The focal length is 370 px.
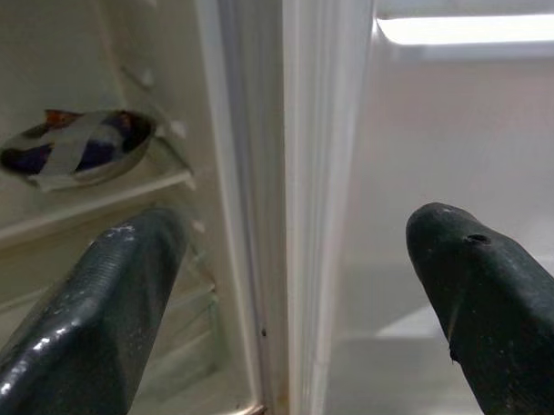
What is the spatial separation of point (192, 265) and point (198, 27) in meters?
0.361

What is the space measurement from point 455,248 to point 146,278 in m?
0.065

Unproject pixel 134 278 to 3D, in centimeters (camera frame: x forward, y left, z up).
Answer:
(6.9, 2.7, -1.3)

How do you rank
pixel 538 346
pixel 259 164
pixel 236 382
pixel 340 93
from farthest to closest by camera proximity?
pixel 236 382
pixel 259 164
pixel 340 93
pixel 538 346

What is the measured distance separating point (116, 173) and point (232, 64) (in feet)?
0.639

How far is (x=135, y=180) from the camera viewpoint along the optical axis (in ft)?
1.264

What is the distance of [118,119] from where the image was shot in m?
0.442

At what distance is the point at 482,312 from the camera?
0.071 m

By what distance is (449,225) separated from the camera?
87 millimetres

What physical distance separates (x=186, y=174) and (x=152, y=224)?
1.093 feet

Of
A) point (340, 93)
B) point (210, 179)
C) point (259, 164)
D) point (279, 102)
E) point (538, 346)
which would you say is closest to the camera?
point (538, 346)

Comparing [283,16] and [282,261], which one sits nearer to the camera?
[283,16]

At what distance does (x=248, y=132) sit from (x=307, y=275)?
11.0cm

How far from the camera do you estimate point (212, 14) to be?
0.235 meters

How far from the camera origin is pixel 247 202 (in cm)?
31.9

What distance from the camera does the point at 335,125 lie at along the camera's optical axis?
0.565ft

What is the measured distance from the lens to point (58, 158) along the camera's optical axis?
369 millimetres

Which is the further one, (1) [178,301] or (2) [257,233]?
(1) [178,301]

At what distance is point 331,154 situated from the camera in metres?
0.184

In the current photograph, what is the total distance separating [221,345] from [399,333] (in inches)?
15.27

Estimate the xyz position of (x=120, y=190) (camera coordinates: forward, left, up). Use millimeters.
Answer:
(373, 158, 17)

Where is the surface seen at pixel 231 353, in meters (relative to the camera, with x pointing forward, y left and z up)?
(0.606, 0.074, -0.238)

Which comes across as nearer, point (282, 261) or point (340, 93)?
point (340, 93)
